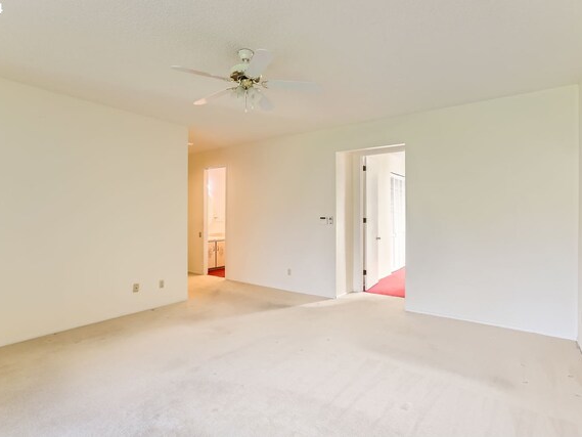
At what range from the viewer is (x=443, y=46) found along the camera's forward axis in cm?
252

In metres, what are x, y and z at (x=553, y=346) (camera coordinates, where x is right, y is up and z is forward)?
(2.47, -1.20, 3.21)

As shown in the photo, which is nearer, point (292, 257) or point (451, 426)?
point (451, 426)

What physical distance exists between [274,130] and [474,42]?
119 inches

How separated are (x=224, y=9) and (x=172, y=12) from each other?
0.34 metres

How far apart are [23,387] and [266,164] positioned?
4.17m

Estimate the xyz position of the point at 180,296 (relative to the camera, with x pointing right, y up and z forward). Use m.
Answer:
(-1.58, -1.11, 4.73)

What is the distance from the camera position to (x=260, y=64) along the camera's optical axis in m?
2.28

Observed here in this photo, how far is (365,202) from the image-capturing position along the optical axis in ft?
17.5

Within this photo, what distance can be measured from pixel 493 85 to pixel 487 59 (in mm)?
656

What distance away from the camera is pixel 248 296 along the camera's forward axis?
5.03m

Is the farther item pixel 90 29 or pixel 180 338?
pixel 180 338

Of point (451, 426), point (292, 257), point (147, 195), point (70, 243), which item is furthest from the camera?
point (292, 257)

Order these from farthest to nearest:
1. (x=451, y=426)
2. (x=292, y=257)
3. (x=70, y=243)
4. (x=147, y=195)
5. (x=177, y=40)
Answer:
(x=292, y=257)
(x=147, y=195)
(x=70, y=243)
(x=177, y=40)
(x=451, y=426)

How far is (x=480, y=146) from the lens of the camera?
381cm

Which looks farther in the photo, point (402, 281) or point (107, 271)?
point (402, 281)

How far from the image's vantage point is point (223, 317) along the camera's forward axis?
4005mm

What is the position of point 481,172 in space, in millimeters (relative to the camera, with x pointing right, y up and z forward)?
(2136, 518, 3808)

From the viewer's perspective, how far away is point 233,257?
20.1 feet

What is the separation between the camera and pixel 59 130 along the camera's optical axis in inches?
137

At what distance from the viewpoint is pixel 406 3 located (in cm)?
199

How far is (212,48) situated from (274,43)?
486 mm

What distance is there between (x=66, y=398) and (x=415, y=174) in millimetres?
4088
